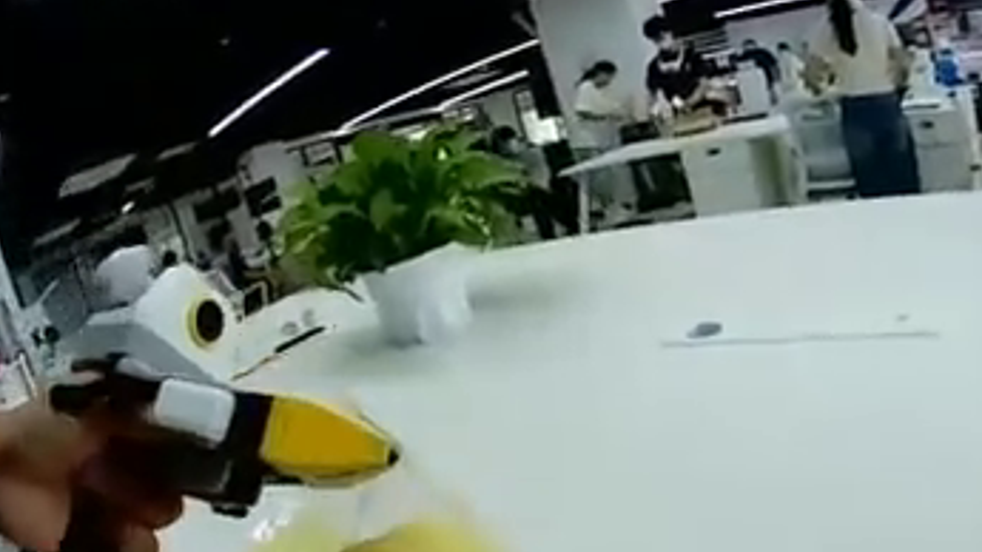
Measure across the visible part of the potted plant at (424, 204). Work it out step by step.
True size ≈ 26.2 cm
Opposite edges: (363, 280), (474, 143)
Size in pixels = √((474 − 363)² + (280 − 143)²) = 176 px
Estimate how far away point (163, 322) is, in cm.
25.2
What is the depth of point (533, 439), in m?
0.522
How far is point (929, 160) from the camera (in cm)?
230.4
